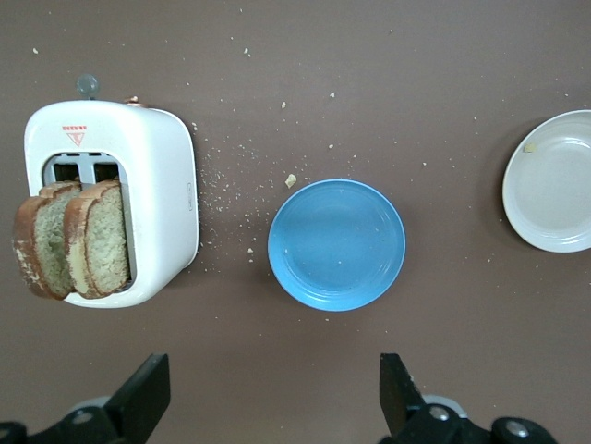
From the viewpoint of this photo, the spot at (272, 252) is 52.5 cm away.
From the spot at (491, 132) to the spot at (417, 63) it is 14.3 cm.
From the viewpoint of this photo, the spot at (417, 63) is 48.2 cm away.
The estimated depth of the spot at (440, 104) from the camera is 49.3 cm.
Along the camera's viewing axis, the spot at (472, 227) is 53.2 cm out.
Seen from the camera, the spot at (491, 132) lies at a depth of 50.1 cm.
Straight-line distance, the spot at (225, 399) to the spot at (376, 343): 27.2 cm.
